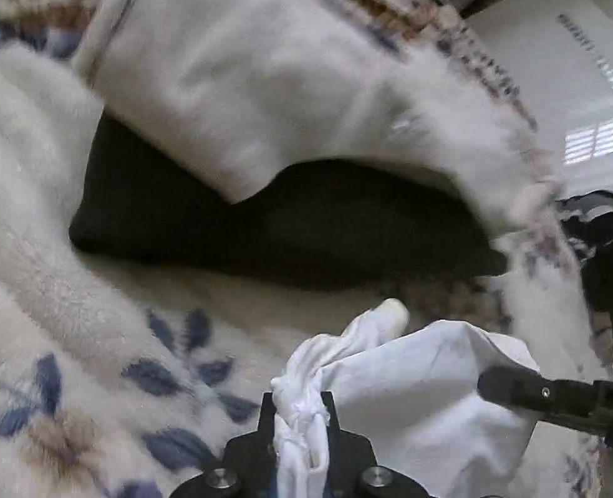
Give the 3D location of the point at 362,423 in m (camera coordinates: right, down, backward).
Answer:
(0.024, 0.072, -0.145)

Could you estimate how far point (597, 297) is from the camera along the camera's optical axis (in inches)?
21.70

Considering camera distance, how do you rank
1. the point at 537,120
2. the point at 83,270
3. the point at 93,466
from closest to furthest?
the point at 93,466 → the point at 83,270 → the point at 537,120

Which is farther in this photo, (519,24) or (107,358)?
(519,24)

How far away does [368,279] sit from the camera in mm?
241

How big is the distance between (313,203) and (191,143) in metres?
0.069

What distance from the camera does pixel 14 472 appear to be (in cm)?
9.2

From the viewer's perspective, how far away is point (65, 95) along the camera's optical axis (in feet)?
0.541

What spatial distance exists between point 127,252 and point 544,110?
1.075 metres

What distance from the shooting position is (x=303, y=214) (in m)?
0.188

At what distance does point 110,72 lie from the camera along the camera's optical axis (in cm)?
12.9

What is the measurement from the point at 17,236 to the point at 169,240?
7.2 centimetres

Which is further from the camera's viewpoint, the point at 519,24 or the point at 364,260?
the point at 519,24

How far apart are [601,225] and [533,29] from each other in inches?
29.83

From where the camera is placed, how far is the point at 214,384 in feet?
0.537

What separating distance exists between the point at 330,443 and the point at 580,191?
94.5 cm

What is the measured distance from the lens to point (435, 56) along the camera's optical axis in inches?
20.50

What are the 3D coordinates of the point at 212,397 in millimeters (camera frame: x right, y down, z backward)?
(-43, 67, -160)

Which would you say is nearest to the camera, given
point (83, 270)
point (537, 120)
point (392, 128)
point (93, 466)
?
point (93, 466)

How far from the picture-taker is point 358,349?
0.497 ft

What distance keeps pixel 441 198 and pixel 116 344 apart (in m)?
0.209

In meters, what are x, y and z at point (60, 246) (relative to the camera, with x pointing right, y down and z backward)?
(-0.108, -0.004, -0.142)

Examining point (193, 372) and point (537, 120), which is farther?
point (537, 120)
